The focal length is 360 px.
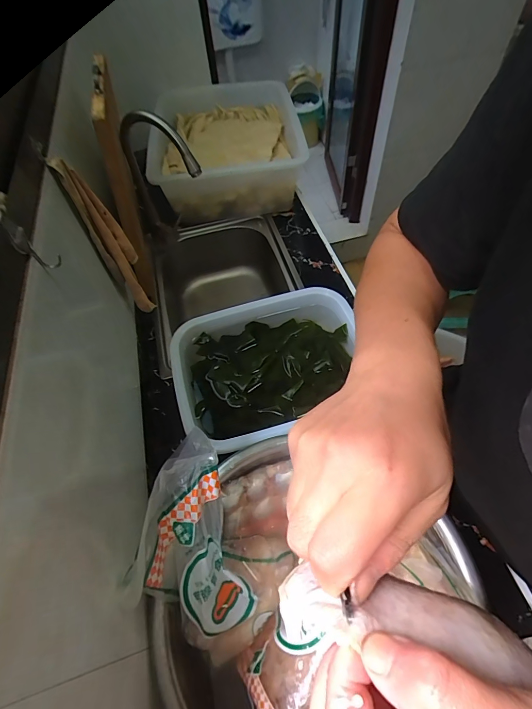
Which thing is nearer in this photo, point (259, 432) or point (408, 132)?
point (259, 432)

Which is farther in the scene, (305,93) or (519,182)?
(305,93)

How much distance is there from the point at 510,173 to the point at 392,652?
250mm

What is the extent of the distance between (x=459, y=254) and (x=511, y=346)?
78 millimetres

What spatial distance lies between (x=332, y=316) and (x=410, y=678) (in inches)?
22.36

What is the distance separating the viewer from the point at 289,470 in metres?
0.486

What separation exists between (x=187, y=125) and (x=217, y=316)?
0.804 metres

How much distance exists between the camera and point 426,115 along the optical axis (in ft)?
4.029

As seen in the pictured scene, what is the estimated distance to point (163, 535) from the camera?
0.374 meters

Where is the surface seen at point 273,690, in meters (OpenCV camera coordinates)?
(0.008, 0.340, 0.358)

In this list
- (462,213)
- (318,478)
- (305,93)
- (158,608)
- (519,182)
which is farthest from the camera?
(305,93)

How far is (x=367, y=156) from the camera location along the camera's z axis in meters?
1.294

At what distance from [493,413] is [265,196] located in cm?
80.3

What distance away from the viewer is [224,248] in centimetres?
101.0

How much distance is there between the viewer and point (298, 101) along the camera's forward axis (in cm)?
191.2

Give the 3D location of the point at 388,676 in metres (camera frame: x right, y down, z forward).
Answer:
(0.046, 0.119, 0.131)

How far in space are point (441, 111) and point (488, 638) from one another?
156.0cm

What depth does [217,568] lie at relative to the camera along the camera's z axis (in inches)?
15.57

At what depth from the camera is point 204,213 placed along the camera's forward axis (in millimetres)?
927

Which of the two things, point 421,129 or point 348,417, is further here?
point 421,129

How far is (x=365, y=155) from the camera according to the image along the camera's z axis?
51.01 inches

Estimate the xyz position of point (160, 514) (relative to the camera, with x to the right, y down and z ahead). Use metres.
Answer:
(-0.110, 0.167, 0.369)

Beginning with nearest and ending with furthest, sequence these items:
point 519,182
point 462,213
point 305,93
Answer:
point 519,182 → point 462,213 → point 305,93
